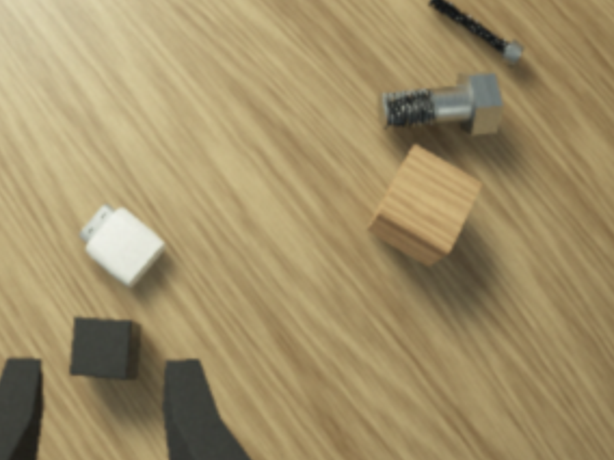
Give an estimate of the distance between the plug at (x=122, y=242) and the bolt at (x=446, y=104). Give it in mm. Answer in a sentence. The actual distance between the plug at (x=122, y=242) and the bolt at (x=446, y=104) is close to 146mm.
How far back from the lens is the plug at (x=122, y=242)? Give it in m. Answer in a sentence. Along the camera's viewing axis, the plug at (x=122, y=242) is 0.261m out.
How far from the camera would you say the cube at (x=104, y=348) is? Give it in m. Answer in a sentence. The estimated depth of the cube at (x=104, y=348) from the camera is 0.240m.
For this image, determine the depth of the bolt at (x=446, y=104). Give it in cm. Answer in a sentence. Seen from the camera, the bolt at (x=446, y=104) lies at a depth of 27.4cm.
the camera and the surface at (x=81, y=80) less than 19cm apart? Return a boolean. False
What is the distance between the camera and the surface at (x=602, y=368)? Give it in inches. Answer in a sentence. The surface at (x=602, y=368) lies at roughly 10.8in from the camera.
